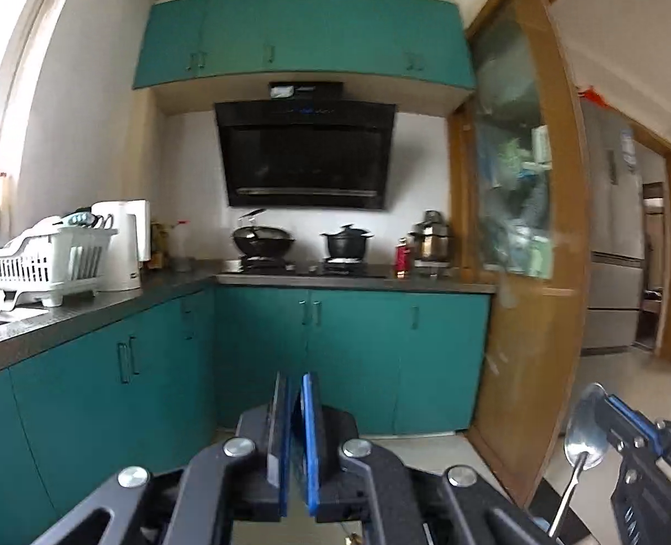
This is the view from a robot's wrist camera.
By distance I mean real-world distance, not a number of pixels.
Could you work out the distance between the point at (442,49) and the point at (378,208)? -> 101.3cm
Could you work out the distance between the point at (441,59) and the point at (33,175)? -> 194.6cm
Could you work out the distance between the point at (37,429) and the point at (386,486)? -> 60.8cm
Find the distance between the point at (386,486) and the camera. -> 6.4cm
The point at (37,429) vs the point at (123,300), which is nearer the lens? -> The point at (37,429)
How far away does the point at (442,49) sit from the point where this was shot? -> 150.0cm
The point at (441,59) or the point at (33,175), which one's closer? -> The point at (33,175)
